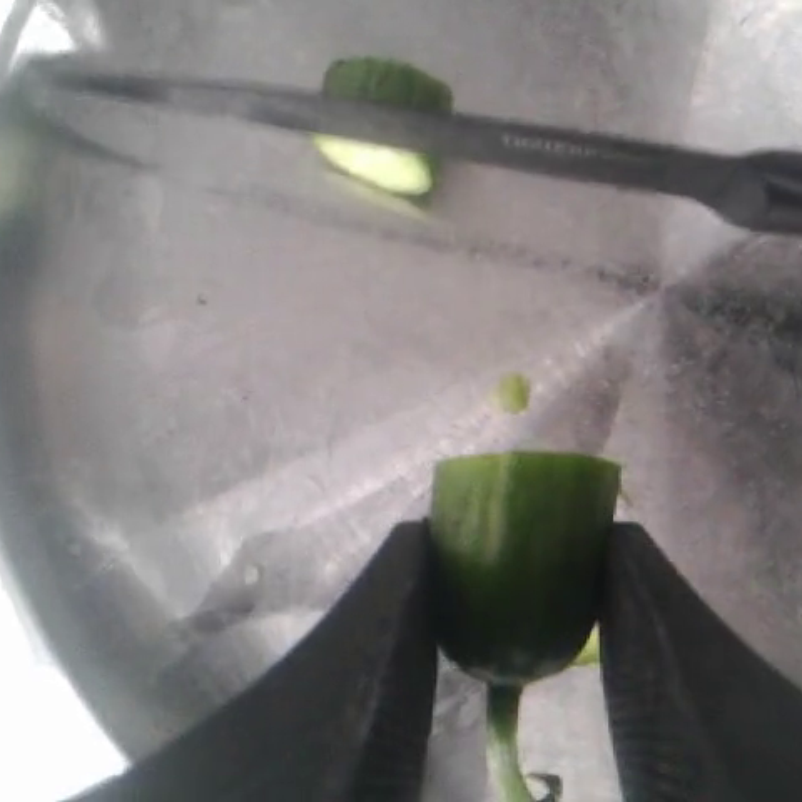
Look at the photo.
What's the approach distance from the fingertips to the knife at [610, 159] (millimetres)? No need to be exact.
Answer: ~62 mm
What's the distance from my viewpoint to the plate at [226, 416] (millimetres)? No need to be exact.
Answer: ~148 mm
Tell me the horizontal and vertical moves to align the end effector with the knife at [610, 159]. (Unit: millimetres) No need to be exact.
Answer: 18 mm to the right / 53 mm up
Is the round cut slice at [383, 167] located on the left relative to the gripper in this image? Reply YES or NO.
Answer: YES
